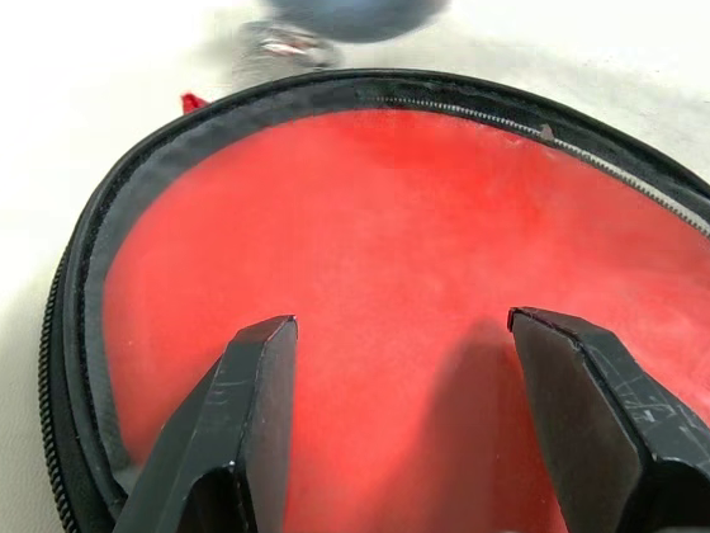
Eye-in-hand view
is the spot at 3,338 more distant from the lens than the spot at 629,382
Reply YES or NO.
YES
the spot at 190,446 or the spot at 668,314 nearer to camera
the spot at 190,446
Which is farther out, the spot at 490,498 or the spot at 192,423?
the spot at 490,498
